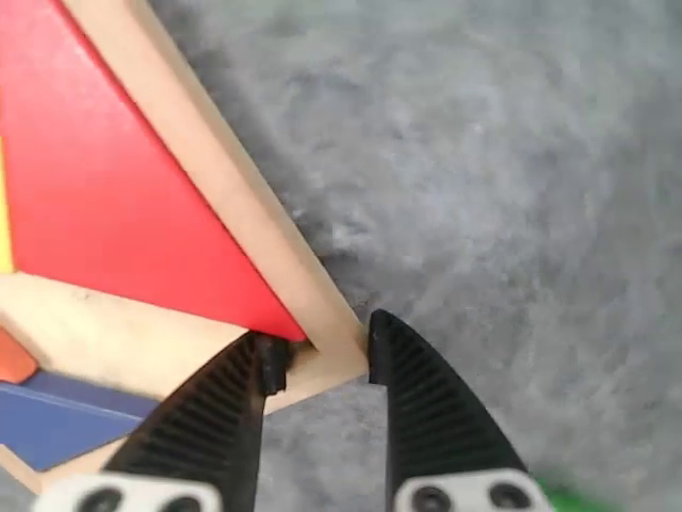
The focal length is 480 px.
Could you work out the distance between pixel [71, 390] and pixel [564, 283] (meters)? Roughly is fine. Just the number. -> 0.13
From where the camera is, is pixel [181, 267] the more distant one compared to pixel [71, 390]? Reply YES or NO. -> NO
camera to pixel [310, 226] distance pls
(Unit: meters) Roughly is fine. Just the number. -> 0.11
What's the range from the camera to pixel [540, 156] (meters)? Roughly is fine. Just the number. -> 0.10
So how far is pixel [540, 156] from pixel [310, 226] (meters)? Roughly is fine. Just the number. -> 0.05
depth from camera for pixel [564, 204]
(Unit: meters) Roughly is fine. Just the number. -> 0.11
